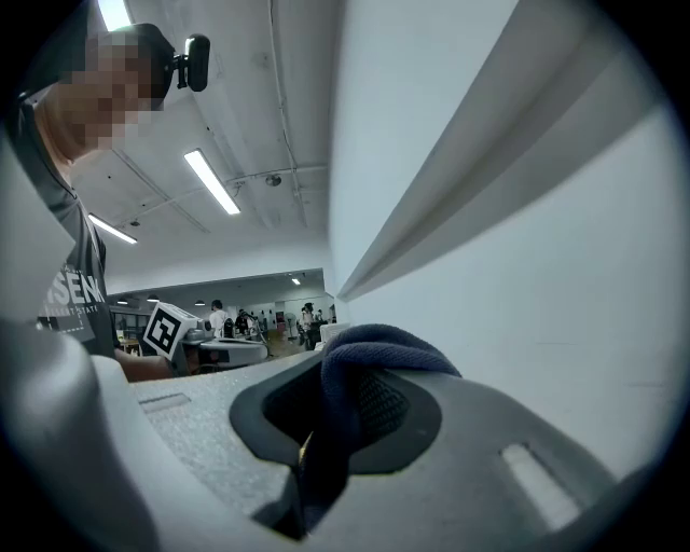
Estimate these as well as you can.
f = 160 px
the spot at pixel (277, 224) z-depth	3.21 metres
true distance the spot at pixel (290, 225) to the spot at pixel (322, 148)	1.85 metres
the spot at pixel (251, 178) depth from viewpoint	1.87 metres
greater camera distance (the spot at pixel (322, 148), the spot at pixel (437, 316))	The spot at pixel (322, 148)
